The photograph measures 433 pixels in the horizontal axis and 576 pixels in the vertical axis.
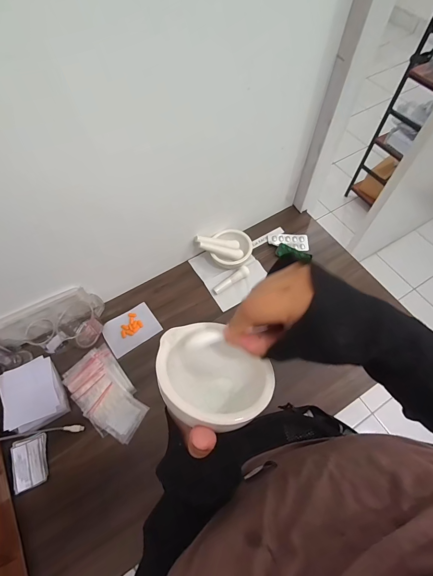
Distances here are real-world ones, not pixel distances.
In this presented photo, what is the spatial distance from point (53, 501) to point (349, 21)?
2.939 feet

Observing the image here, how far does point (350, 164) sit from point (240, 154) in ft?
5.17

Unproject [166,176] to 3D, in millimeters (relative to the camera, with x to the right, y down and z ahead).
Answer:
(-103, -233, 629)

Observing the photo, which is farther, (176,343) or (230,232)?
(230,232)

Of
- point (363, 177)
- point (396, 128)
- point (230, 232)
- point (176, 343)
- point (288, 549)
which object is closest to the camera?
point (288, 549)

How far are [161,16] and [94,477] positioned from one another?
765 mm

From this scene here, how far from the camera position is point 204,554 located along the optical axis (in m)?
0.21

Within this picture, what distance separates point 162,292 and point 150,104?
377 millimetres

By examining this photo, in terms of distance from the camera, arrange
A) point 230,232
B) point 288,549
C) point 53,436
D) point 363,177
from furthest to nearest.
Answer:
point 363,177 → point 230,232 → point 53,436 → point 288,549

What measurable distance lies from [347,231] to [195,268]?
1.28 metres

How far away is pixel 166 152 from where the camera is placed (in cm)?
60.0

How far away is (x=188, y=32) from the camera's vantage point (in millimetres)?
484

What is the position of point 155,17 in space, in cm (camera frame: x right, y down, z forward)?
(-9.7, -42.7, 47.8)

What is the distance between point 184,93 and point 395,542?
0.63 metres

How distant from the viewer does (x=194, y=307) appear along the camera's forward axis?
26.70 inches

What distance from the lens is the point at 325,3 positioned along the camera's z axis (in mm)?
426

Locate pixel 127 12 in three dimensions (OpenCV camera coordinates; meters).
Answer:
(-0.140, -0.436, 0.477)

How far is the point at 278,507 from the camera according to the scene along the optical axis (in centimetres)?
21.4

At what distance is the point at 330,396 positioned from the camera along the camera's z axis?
601 millimetres

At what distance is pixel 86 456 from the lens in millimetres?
533

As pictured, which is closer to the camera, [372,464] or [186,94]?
[372,464]

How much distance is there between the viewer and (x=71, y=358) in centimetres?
62.7

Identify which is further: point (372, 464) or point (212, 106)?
point (212, 106)
